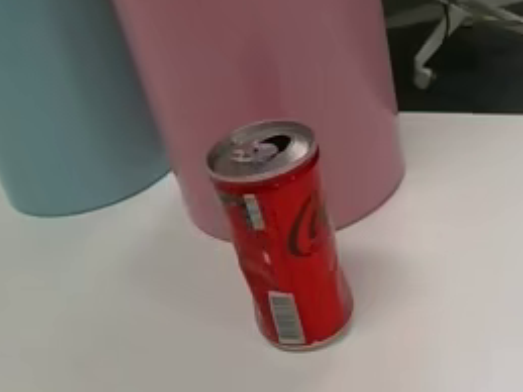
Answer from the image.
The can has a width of 4.6 centimetres.
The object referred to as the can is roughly 11.3 centimetres long.
